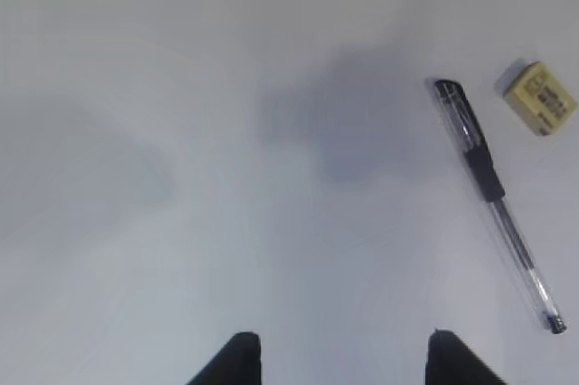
**Tell me the distance from the camera to the pen. (Unit: centimeters)**
27.4 cm

**the depth at the eraser? (Unit: centimeters)**
26.4 cm

**How wide does the hand have to open to take the eraser? (Unit: centimeters)**
3.5 cm

